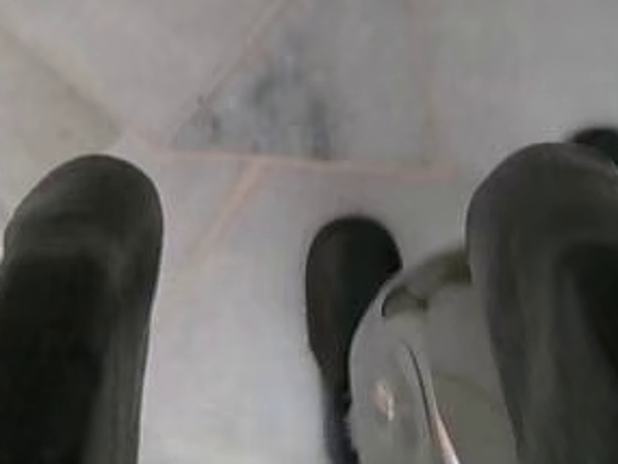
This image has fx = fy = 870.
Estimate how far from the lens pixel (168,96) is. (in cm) Roughly 57.5cm.
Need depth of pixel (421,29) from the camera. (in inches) Roughly 23.1in.
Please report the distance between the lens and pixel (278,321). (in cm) Roughly 60.1cm.
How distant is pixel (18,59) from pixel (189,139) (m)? Roughly 0.125m.
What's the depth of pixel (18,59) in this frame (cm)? Roughly 56.3cm.
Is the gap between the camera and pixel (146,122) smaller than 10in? No.
